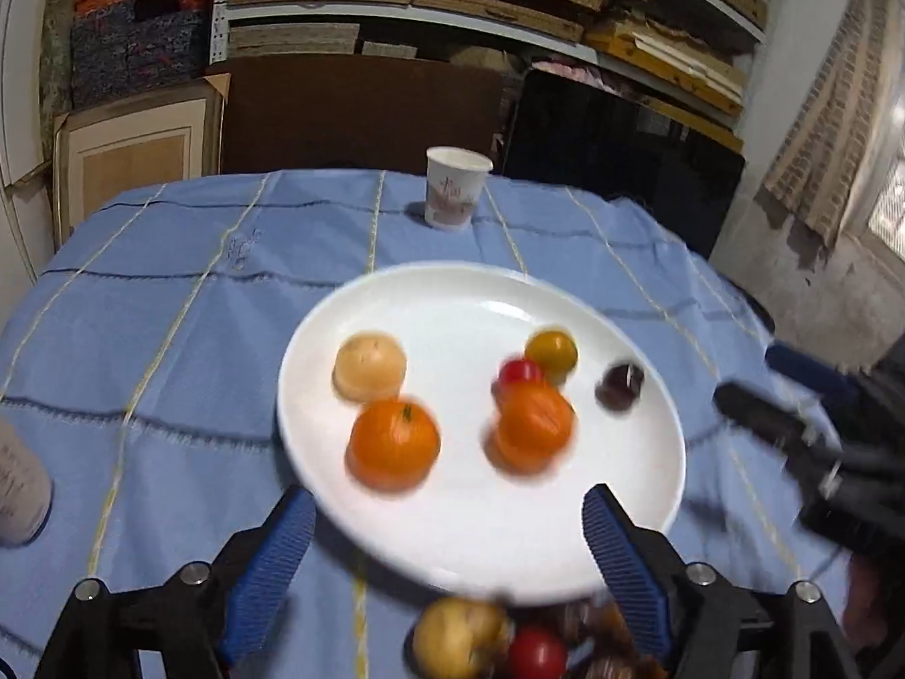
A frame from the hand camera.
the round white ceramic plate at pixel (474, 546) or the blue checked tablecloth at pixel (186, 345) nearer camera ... round white ceramic plate
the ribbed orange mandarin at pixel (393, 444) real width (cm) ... 4.4
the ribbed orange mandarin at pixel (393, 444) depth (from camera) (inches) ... 7.5
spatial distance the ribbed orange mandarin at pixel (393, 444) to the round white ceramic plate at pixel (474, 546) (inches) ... 2.6
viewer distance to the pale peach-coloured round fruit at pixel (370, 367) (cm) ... 23.1
